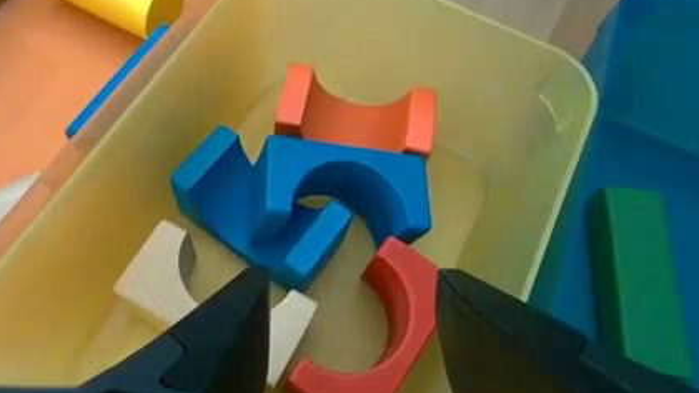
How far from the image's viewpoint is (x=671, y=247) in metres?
0.22

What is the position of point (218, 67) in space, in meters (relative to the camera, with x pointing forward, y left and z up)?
(0.196, 0.049, 0.048)

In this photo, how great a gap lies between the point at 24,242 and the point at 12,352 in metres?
0.04

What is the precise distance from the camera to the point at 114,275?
192 millimetres

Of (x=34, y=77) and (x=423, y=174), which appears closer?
(x=423, y=174)

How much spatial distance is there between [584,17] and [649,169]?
0.09 metres

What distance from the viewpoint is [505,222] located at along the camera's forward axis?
0.20 metres

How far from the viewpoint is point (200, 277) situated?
0.660ft

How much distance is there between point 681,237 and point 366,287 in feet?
0.46

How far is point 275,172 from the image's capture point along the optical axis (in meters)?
0.18

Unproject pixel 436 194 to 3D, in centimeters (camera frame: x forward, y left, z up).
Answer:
(23.4, -3.6, 0.1)

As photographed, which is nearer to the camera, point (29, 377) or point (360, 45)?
point (29, 377)

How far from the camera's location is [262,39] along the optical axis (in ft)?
0.72

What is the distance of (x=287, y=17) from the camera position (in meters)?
0.21

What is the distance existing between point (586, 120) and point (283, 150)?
3.90 inches

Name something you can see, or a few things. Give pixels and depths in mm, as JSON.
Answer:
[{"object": "orange arch", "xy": [356, 119], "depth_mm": 225}, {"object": "red arch", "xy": [395, 367], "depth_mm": 170}, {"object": "yellow tray", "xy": [511, 62], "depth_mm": 198}, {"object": "green bar", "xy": [634, 278], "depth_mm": 215}]

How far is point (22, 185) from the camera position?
0.573ft

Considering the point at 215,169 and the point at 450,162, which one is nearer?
the point at 215,169
